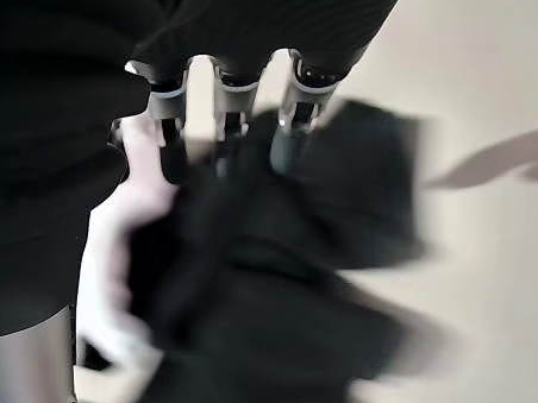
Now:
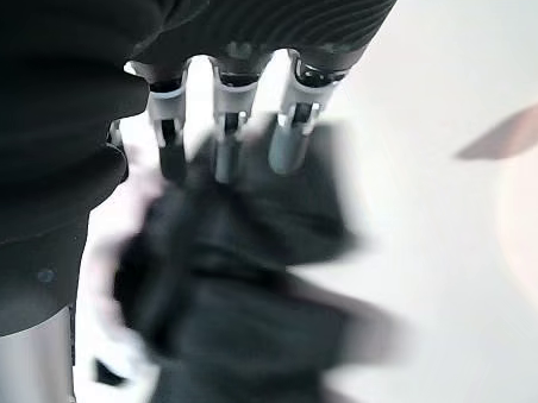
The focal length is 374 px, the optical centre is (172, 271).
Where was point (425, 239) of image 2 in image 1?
[498, 252]
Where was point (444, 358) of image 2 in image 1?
[487, 378]
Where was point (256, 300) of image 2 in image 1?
[299, 295]
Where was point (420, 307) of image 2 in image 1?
[476, 323]
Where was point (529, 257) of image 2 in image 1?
out of view
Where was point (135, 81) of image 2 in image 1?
on the gripper
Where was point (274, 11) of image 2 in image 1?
on the gripper
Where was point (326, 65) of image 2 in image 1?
on the gripper
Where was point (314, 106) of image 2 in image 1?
on the gripper
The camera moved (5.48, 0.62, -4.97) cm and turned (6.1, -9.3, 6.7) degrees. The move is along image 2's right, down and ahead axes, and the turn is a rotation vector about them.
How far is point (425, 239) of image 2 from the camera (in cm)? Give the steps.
Match in image 1: (498, 252)
Lens distortion: small
With the camera's turn undone = (498, 252) rotated by (-6.1, 9.3, -6.7) degrees = (618, 244)
Shift in x = 618 - 425 = 193 px
Pixels from centre = 618 - 172 = 446 px
Depth = (focal length * move right - pixels from centre * move ahead) / shift = (374 * 5.48 - 446 * (-4.97)) / 193 = (2049.52 - (-2216.62)) / 193 = 4266.14 / 193 = 22.1 cm
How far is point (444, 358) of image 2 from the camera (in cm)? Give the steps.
Match in image 1: (487, 378)
Lens distortion: small
With the camera's turn undone = (487, 378) rotated by (-6.1, 9.3, -6.7) degrees = (640, 396)
Shift in x = 640 - 444 = 196 px
Pixels from centre = 640 - 172 = 468 px
Depth = (focal length * move right - pixels from centre * move ahead) / shift = (374 * 5.48 - 468 * (-4.97)) / 196 = (2049.52 - (-2325.96)) / 196 = 4375.48 / 196 = 22.3 cm
